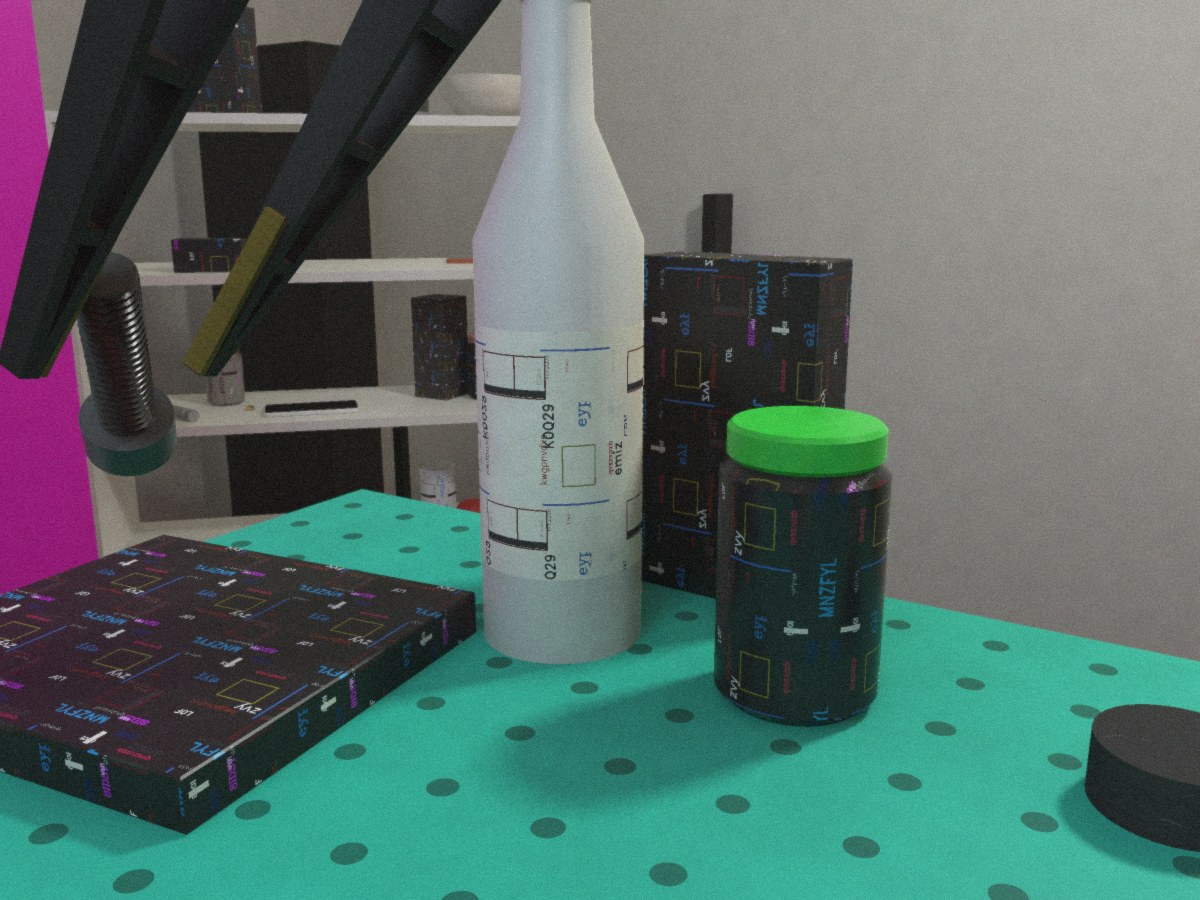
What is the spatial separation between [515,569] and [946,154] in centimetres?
249.2

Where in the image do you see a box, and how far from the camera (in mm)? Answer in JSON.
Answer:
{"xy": [201, 670], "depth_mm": 429}

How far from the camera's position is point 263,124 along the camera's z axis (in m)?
1.704

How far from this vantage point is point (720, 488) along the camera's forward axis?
0.430m

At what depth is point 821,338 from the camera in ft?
1.642

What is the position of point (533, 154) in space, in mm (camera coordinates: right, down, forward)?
(-28, -123, 447)

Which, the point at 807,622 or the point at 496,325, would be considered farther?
the point at 496,325

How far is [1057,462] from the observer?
267.5 centimetres

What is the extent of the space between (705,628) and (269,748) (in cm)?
21.7

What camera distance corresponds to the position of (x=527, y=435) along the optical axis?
46.0 centimetres

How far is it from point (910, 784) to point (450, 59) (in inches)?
11.55

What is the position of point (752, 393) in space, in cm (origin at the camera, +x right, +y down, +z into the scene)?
(7.4, -2.7, 52.1)

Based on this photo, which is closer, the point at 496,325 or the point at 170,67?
the point at 170,67

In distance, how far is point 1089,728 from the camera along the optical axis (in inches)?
16.79

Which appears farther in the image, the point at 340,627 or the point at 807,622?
the point at 340,627

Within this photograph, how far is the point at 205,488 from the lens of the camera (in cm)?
325.4

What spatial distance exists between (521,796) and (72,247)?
0.861 feet

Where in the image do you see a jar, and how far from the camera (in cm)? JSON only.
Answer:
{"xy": [801, 563], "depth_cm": 40.5}

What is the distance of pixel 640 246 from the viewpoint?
46.4 centimetres
